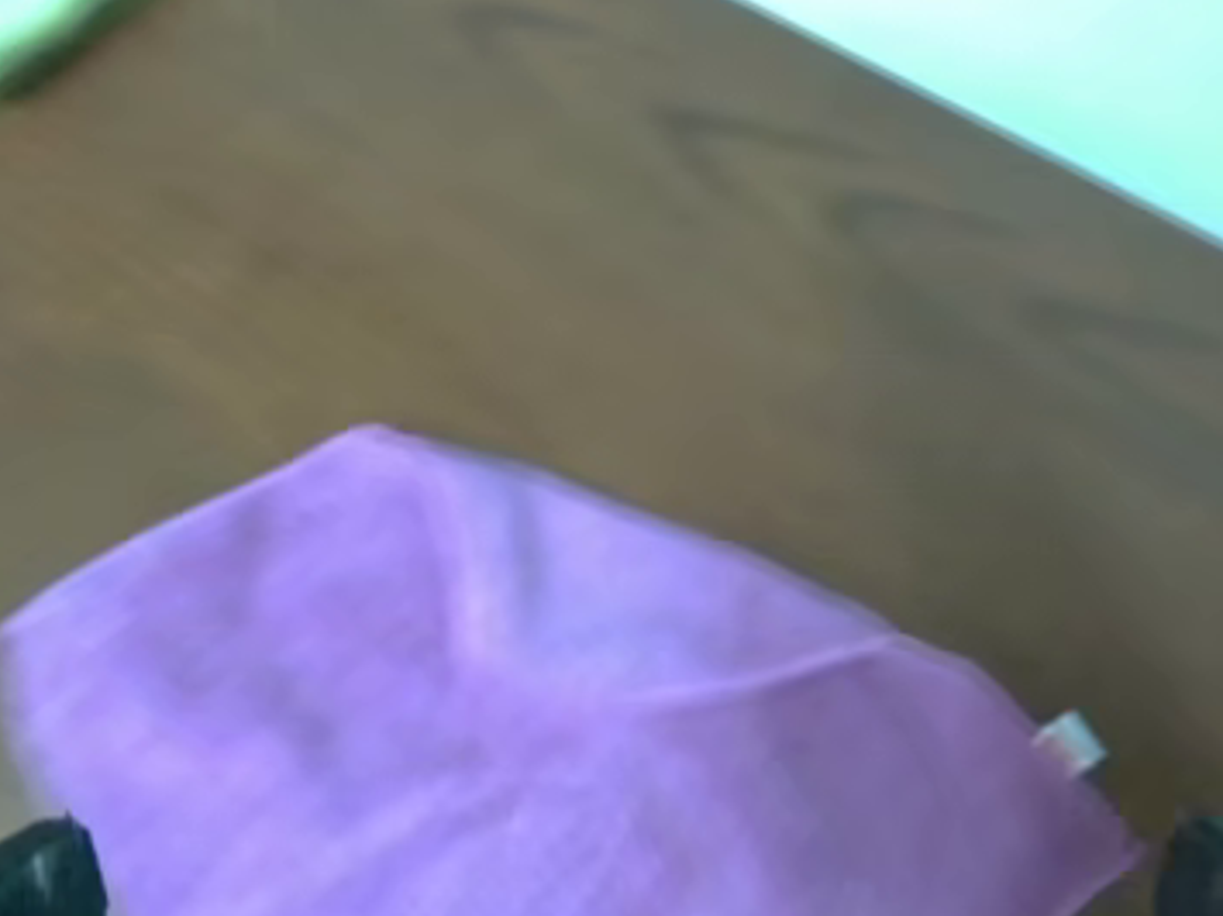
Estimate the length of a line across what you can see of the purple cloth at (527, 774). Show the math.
True span ≈ 36.9 cm
Endpoints: (32, 774), (1062, 774)
Span in the image = 1062 - 32 = 1030 px
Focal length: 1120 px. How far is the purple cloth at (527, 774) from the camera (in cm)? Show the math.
Distance = focal length · true span / span in the image = 1120 · 36.9 / 1030 = 40.1 cm
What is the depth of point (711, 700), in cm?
41.6
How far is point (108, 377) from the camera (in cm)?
43.0
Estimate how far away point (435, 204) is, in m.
0.495
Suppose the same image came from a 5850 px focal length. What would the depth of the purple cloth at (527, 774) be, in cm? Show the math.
Distance = focal length · true span / span in the image = 5850 · 36.9 / 1030 = 209.6 cm
